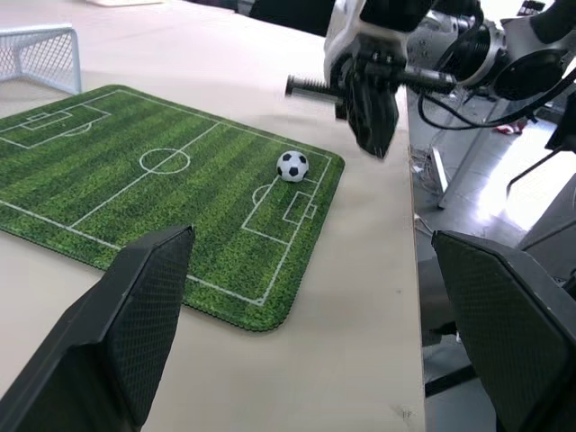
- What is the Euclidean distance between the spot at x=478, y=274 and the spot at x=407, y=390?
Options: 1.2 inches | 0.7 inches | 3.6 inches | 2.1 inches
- 3.6 inches
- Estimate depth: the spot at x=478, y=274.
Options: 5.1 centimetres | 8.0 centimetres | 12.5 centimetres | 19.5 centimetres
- 8.0 centimetres
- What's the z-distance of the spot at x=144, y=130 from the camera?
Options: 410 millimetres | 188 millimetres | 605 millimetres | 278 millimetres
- 278 millimetres
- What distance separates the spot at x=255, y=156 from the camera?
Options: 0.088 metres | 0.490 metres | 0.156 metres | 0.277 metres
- 0.277 metres
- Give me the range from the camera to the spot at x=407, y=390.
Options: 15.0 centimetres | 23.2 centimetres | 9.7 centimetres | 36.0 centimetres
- 15.0 centimetres
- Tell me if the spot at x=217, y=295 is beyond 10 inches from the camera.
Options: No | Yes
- No
